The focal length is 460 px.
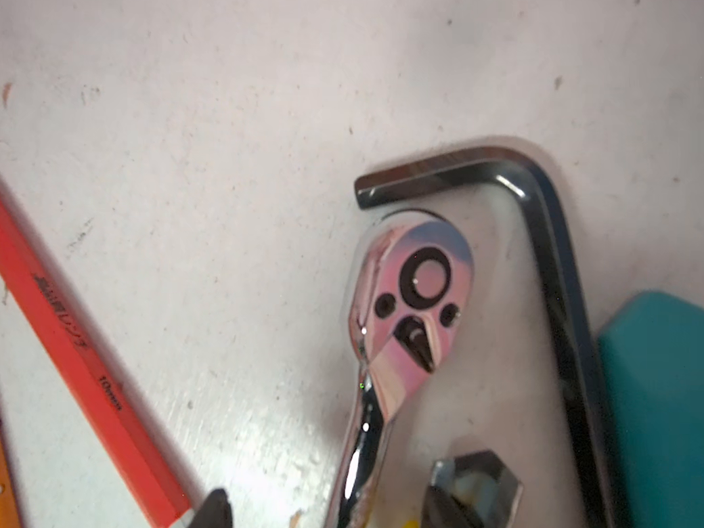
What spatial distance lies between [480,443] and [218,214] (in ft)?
0.297

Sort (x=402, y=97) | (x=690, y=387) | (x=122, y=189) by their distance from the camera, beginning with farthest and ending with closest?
(x=122, y=189) → (x=402, y=97) → (x=690, y=387)

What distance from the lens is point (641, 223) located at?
106 mm

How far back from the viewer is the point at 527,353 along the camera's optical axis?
0.365ft

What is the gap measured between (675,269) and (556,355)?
30 millimetres

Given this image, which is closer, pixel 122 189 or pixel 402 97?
pixel 402 97

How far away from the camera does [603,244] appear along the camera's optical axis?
4.23 inches

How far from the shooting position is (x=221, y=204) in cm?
13.1

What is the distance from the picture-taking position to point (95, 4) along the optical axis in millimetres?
141

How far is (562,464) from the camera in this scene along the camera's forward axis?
0.358 ft

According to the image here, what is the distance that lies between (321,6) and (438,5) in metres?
0.032

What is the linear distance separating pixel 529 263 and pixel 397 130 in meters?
0.045

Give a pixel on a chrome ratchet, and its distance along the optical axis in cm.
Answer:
[397,306], 10.0 cm

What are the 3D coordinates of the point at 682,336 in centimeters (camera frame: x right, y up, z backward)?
(6.6, -1.4, -9.7)

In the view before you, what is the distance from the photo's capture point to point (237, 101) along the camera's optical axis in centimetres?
12.9

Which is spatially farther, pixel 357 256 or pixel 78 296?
pixel 78 296

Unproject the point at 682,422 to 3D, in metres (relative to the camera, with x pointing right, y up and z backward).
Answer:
(0.065, -0.029, -0.096)

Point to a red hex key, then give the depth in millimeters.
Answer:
[74, 327], 138 millimeters

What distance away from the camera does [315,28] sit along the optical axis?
12.3 centimetres

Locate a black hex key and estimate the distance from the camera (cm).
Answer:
(559, 300), 10.4 cm
